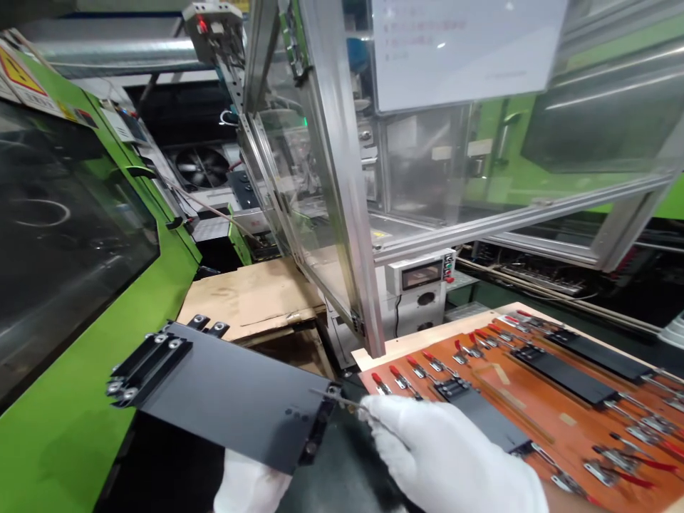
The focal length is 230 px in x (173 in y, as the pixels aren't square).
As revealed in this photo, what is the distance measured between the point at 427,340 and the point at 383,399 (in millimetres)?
781

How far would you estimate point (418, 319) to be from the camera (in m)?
1.296

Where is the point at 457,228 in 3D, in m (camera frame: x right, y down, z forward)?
(0.168, -0.054, 0.355)

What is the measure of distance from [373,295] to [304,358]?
3.819 ft

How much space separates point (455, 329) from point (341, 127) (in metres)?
1.012

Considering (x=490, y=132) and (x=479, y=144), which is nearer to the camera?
(x=479, y=144)

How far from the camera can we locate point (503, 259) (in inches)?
82.95

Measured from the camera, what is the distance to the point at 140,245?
1125 millimetres

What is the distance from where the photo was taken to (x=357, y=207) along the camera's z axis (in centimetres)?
26.3

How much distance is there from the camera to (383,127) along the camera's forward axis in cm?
112.2

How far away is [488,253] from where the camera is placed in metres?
2.194

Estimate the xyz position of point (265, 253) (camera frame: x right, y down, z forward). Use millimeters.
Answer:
(-1212, -57, 3431)

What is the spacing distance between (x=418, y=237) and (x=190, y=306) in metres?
0.913

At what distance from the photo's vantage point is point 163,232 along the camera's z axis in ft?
3.159

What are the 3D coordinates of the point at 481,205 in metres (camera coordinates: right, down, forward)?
(1.078, -0.533, 1.907)

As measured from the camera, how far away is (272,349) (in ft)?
4.428

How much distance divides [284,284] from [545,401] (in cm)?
90.9

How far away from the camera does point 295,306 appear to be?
74.3 cm

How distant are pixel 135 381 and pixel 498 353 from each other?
99.4 centimetres
